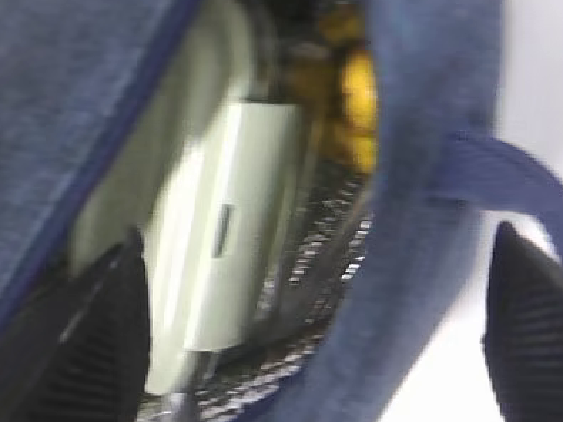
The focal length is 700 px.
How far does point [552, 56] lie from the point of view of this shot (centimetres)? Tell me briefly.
Estimated at 29.2 cm.
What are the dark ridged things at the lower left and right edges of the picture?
The gripper's fingers
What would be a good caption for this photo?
A robot gripper's view into an open blue fabric bag with a shiny silver lining and a pale green container inside.
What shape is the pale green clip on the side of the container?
Roughly rectangular
